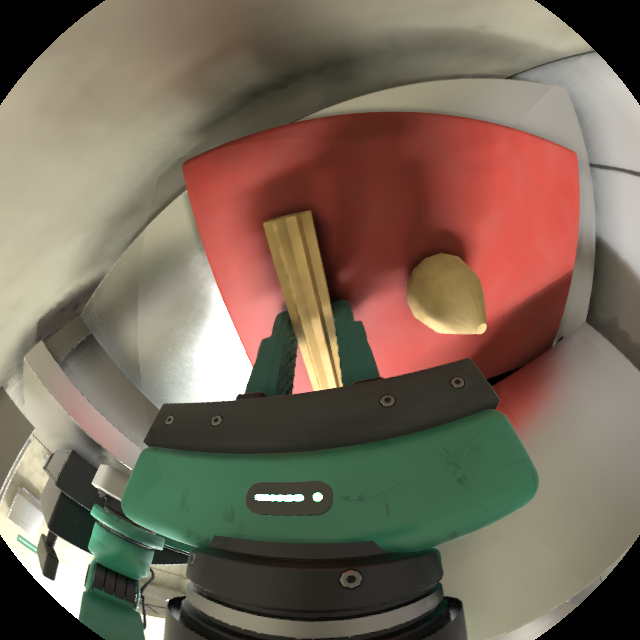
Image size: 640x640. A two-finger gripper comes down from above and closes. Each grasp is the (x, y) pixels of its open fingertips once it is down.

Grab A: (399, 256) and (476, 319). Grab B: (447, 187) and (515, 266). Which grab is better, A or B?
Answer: A

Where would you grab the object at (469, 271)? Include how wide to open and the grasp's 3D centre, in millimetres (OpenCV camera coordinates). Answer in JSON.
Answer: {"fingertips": [[382, 310], [501, 280]], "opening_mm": 81, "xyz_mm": [72, -14, 115]}

